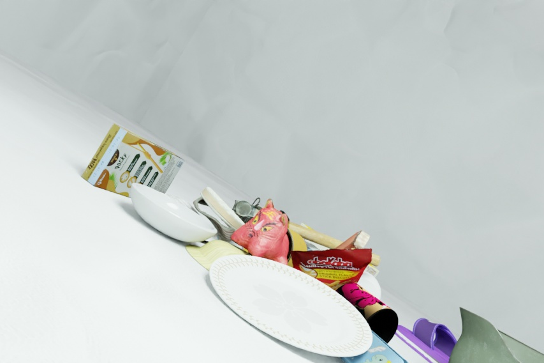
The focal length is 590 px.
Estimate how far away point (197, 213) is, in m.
1.05
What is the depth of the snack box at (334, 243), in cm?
138.0
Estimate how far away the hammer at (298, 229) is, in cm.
122.0
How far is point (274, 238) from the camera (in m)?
1.05
